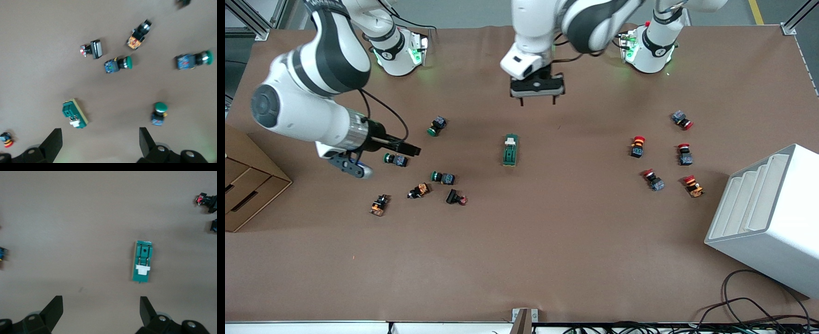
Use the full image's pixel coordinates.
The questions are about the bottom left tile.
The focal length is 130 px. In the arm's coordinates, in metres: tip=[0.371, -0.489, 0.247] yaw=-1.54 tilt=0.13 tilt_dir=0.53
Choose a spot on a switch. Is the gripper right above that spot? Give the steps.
Switch: at (142, 261)
Going straight down, the gripper lands at: (111, 275)
Offset right in the picture ≈ 0.091 m
Offset up in the picture ≈ 0.044 m
Picture right, in the arm's axes = (cos(yaw), sin(yaw)) = (cos(-1.54), sin(-1.54)) = (0.031, -1.000)
Picture up, in the arm's axes = (-sin(yaw), cos(yaw)) = (1.000, 0.031)
Move = offset right · picture right + offset up · picture up = 0.091 · (0.031, -1.000) + 0.044 · (1.000, 0.031) = (0.047, -0.090) m
Target = tip + move = (0.371, -0.489) + (0.047, -0.090) = (0.418, -0.579) m
Length of the move = √(0.047² + (-0.090)²) = 0.102 m
Lined up (within 0.02 m)? 0.102 ≥ 0.02, so no
